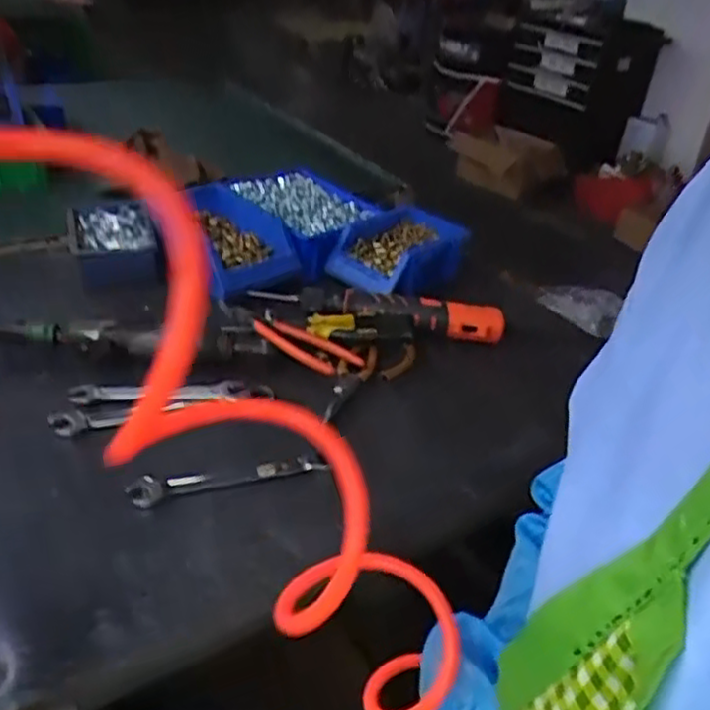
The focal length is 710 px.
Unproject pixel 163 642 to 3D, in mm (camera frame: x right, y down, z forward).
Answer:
(-126, 189, 470)

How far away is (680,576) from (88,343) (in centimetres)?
59.3

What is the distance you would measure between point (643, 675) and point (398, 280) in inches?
24.37

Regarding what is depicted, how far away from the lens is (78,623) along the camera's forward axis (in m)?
0.462

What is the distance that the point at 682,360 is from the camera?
0.878 ft

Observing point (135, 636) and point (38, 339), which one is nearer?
point (135, 636)

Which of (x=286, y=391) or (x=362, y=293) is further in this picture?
(x=362, y=293)

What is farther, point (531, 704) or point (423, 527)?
point (423, 527)

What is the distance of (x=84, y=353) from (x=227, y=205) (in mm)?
304

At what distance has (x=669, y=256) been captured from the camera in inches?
11.27

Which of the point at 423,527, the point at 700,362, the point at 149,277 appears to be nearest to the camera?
the point at 700,362

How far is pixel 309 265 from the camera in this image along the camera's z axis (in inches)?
33.08

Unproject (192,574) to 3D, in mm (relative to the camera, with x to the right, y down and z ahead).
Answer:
(-114, 153, 499)

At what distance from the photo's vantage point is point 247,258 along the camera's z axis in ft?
2.790

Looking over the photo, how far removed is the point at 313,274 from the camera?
0.835 meters

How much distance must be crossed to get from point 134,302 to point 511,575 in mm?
600

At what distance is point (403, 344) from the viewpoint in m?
0.748

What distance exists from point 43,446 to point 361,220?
46.4cm

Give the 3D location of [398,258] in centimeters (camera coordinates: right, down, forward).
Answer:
(5.1, -11.3, 84.0)

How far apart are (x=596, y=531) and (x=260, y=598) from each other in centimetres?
28.6

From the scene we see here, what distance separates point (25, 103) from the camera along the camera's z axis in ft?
3.543

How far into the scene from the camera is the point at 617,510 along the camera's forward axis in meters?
0.275

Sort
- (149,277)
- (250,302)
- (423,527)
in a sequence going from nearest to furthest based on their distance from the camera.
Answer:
(423,527), (250,302), (149,277)
